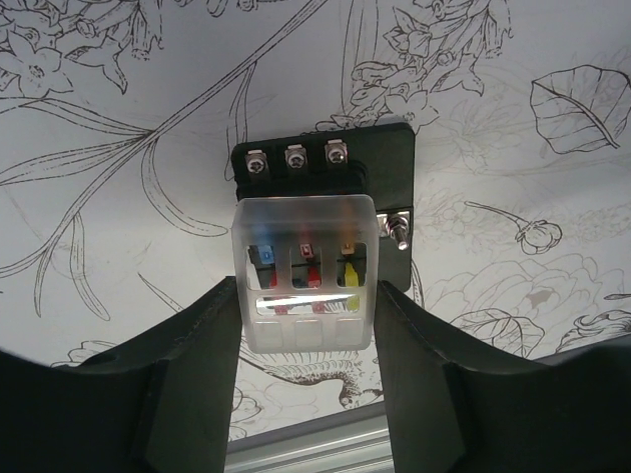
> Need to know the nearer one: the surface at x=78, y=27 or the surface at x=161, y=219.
The surface at x=78, y=27.
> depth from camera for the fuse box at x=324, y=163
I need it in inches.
6.0 inches.
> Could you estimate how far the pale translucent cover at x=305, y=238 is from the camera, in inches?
5.3 inches.
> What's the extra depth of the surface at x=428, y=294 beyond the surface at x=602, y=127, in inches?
1.9 inches.
